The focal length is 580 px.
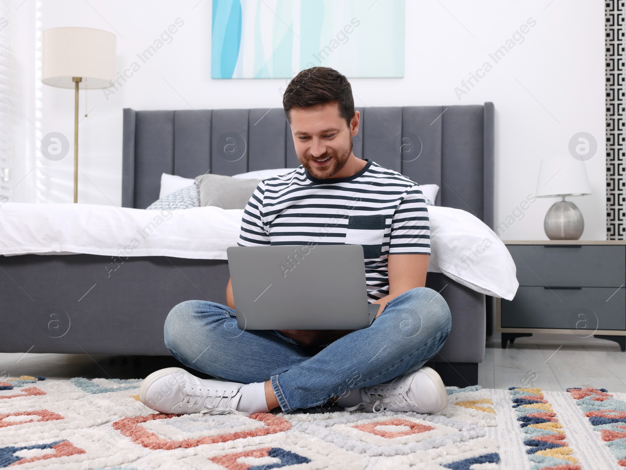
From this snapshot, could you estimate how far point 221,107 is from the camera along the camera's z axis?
3.47 metres

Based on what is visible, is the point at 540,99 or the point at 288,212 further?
the point at 540,99

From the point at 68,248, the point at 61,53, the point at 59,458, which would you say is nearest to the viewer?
the point at 59,458

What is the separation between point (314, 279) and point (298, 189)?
35 cm

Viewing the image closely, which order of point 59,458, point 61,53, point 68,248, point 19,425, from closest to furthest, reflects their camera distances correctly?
point 59,458 < point 19,425 < point 68,248 < point 61,53

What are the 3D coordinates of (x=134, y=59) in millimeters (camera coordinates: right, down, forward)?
(-1078, -1057, 3533)

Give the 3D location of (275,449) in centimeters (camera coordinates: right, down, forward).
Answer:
(-6, 37, 100)

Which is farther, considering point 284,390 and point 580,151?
point 580,151

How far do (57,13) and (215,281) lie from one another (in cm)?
269

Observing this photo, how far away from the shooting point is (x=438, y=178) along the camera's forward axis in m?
3.19

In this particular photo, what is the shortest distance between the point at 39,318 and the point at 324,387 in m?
1.04

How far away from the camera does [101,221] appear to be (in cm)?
179

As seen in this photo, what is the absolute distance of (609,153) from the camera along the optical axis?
3184 mm

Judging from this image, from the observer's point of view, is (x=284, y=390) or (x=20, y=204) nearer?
(x=284, y=390)

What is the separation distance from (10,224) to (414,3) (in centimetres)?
252

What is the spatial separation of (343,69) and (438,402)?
2502 mm

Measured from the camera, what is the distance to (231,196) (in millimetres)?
2702

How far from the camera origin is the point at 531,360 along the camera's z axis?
2.34 m

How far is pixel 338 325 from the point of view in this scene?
1219 millimetres

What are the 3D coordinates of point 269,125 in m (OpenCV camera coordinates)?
(-0.25, -0.62, 3.32)

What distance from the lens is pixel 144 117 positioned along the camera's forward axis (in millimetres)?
3437

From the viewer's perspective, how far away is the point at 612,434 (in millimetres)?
1097

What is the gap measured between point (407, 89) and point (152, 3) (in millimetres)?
1619
